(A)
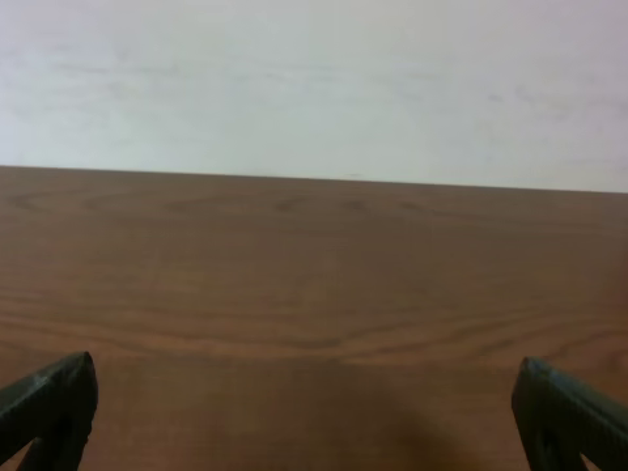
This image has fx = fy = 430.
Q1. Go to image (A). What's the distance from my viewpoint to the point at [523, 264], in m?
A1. ~0.453 meters

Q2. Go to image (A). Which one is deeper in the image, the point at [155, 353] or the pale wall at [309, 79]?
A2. the pale wall at [309, 79]

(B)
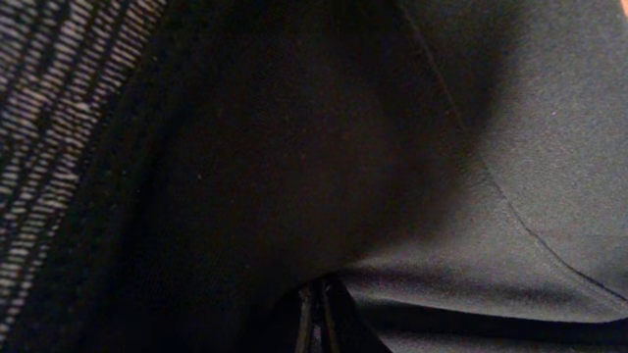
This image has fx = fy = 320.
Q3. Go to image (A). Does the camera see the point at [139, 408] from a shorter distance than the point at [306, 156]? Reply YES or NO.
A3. YES

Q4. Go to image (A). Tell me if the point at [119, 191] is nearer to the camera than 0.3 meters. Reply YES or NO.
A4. NO

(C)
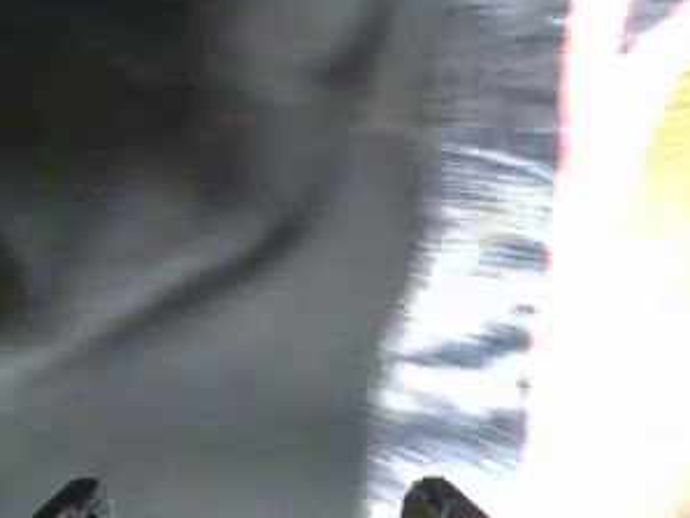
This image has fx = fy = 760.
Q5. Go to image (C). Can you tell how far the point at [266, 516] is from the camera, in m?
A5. ~0.218 meters

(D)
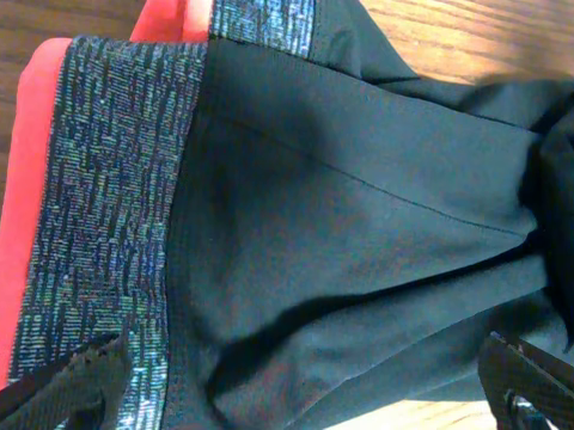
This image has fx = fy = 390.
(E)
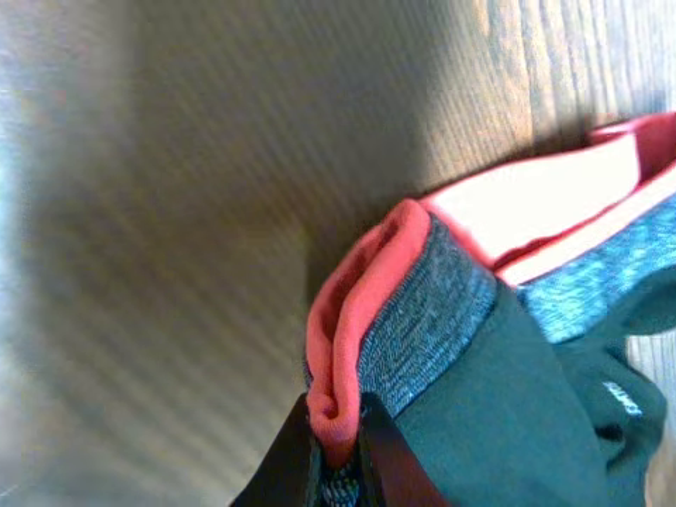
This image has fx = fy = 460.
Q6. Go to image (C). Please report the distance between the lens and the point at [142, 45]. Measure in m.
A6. ~0.150 meters

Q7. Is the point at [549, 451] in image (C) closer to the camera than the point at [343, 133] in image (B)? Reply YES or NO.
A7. NO

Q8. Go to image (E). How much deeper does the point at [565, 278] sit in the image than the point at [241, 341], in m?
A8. ~0.029 meters

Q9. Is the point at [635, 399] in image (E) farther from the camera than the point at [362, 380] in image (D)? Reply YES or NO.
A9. YES

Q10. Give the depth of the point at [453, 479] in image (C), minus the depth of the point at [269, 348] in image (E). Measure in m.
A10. 0.114 meters

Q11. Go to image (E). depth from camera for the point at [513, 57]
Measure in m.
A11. ~0.178 meters

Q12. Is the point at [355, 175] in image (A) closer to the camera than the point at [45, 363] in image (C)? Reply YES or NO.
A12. NO

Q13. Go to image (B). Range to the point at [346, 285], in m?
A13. ~0.105 meters

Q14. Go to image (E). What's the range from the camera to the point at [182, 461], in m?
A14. ~0.145 meters

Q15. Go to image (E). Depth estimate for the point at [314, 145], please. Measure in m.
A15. ~0.142 meters

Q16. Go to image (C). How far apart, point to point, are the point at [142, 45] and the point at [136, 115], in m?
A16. ~0.014 meters

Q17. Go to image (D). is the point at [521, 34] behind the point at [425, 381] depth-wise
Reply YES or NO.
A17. YES

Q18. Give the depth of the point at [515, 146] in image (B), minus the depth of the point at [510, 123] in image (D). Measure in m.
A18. -0.122 meters

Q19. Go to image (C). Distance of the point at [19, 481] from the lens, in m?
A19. ~0.160 meters

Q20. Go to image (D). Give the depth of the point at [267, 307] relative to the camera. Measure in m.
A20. ~0.162 meters

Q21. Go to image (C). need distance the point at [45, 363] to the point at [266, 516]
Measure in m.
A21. ~0.091 meters

